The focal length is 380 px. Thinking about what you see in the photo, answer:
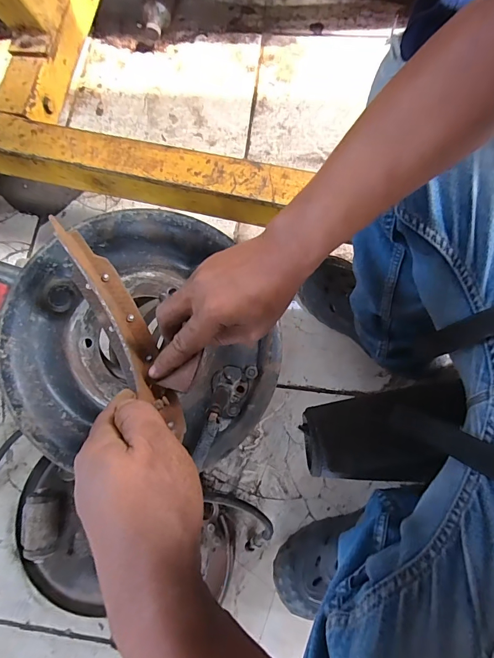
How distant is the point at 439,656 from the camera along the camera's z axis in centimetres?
20.7

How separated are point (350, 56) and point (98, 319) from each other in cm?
85.0

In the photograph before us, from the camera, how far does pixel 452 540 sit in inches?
10.47

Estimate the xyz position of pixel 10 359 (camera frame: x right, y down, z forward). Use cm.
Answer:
(-22.1, 2.9, 35.1)

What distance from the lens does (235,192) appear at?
567 millimetres

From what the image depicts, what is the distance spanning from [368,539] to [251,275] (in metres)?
0.339

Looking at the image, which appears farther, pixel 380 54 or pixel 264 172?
pixel 380 54

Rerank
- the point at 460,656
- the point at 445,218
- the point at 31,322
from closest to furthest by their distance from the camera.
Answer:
the point at 460,656
the point at 445,218
the point at 31,322

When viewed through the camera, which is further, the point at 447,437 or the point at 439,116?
the point at 447,437

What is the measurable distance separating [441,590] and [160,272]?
1.134ft

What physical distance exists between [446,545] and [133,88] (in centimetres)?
97.6

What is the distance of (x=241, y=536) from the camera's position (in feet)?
1.925

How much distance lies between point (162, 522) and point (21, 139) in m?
0.665

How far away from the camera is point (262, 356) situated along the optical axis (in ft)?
1.272

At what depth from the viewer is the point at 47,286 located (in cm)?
38.5

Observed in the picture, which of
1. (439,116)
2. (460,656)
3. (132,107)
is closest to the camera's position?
(460,656)

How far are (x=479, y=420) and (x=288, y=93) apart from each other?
0.774 m

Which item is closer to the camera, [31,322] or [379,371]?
[31,322]

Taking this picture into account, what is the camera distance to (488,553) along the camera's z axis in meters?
0.252

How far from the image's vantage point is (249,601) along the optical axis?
570mm

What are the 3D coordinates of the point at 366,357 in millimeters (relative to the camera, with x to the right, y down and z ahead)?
(209, 51, 656)

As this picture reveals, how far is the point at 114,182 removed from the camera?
60.6 centimetres

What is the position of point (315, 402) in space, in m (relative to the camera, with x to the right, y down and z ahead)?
(0.117, 0.125, 0.638)
